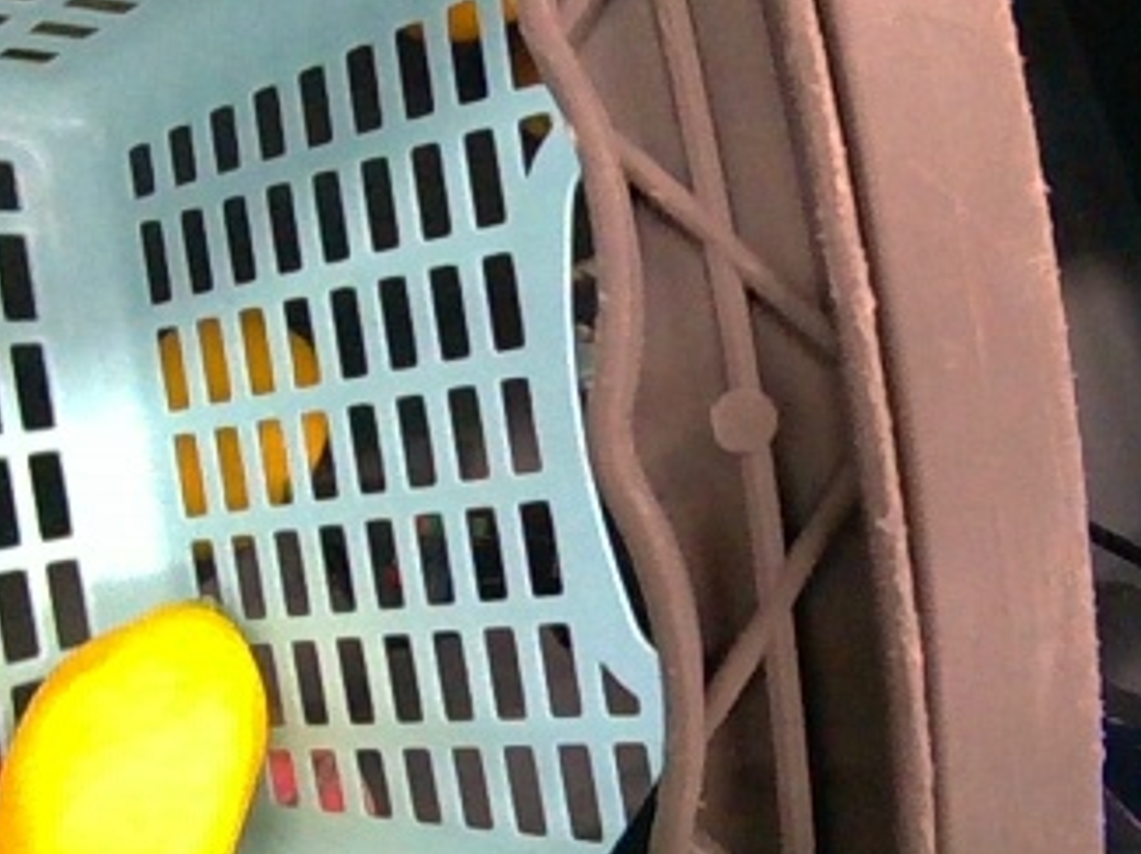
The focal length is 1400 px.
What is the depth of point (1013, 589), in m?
0.068
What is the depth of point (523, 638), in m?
0.301
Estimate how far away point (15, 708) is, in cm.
32.1
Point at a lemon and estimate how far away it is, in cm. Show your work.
Location: (131, 771)
Opposite edges: (15, 741), (244, 818)
Apparent span = √((244 - 15)² + (818 - 741)²) = 242 px
True span ≈ 5.3 cm
Depth = focal length × true span / apparent span = 1400 × 5.3 / 242 = 30.7 cm
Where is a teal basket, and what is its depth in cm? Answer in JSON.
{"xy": [85, 169], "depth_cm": 33.9}
